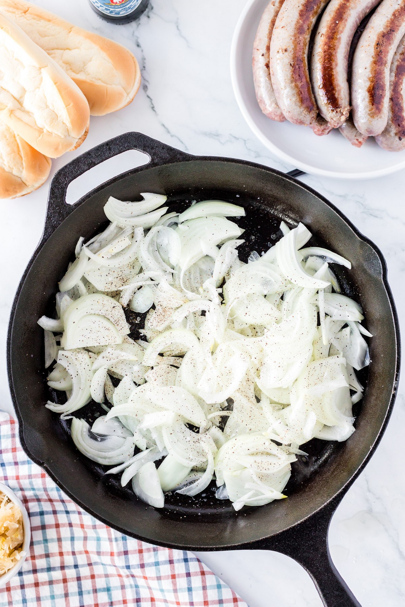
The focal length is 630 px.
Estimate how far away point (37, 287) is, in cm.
52.9
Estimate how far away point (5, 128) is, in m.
0.509
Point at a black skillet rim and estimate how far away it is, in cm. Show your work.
Position in the image: (340, 215)
Edges: (112, 527), (303, 184)
Apparent size = sqrt((303 - 112)^2 + (527 - 184)^2) = 393 px
Actual size ≈ 31.5 cm
Distance from the camera = focal length * actual size / apparent size = 630 * 31.5 / 393 = 50.5 cm
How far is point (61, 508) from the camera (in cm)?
56.4
